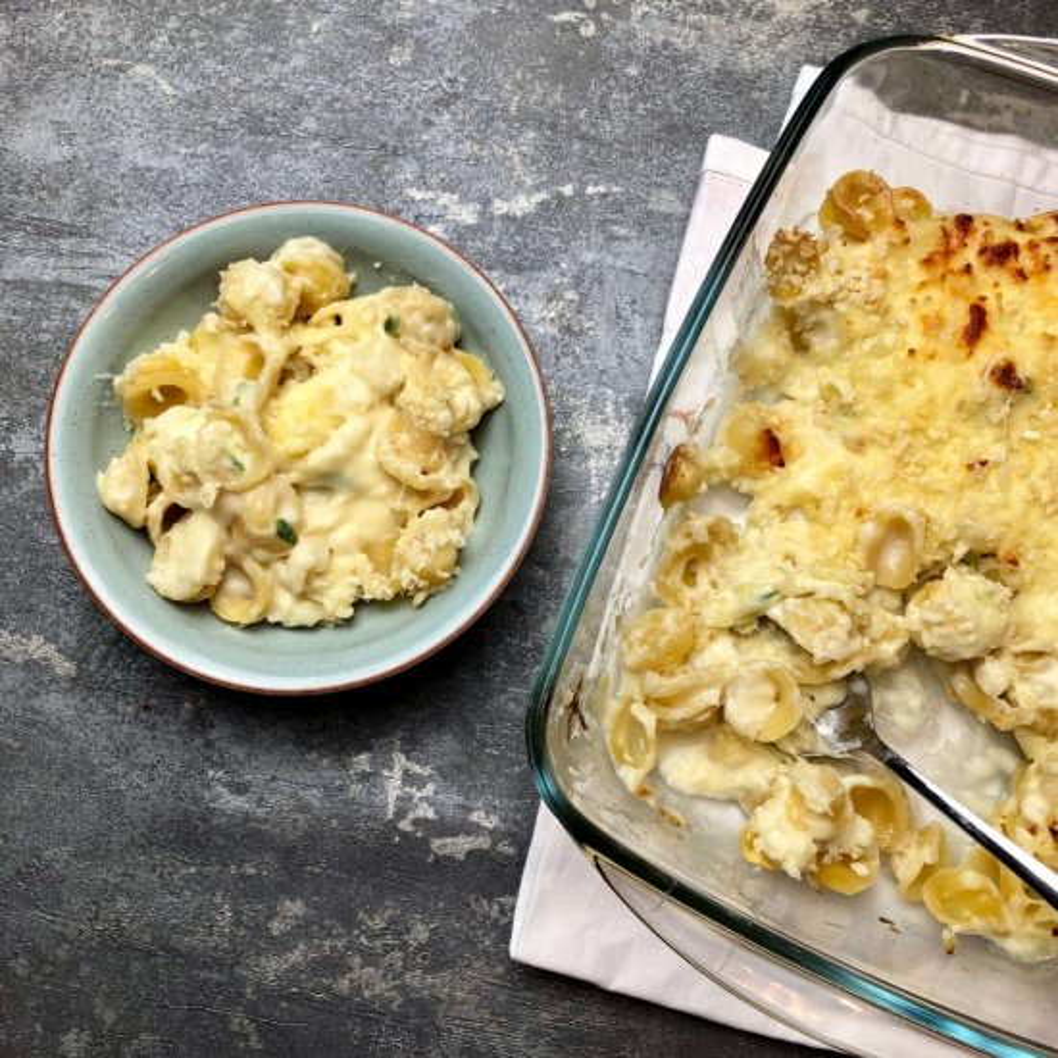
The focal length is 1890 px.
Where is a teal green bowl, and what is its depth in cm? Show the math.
Pixel: (181, 306)
Edges: (47, 456), (547, 449)
Apparent span = √((547 − 47)² + (456 − 449)²) = 500 px
Physical span ≈ 15.8 cm
Depth = focal length × physical span / apparent span = 1890 × 15.8 / 500 = 59.7 cm
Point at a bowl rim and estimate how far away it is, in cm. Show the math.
Pixel: (504, 564)
Edges: (47, 429), (547, 468)
Apparent span = √((547 − 47)² + (468 − 429)²) = 502 px
Physical span ≈ 15.6 cm
Depth = focal length × physical span / apparent span = 1890 × 15.6 / 502 = 58.7 cm
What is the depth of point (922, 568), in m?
0.55
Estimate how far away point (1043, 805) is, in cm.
54.9
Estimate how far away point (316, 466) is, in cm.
58.3
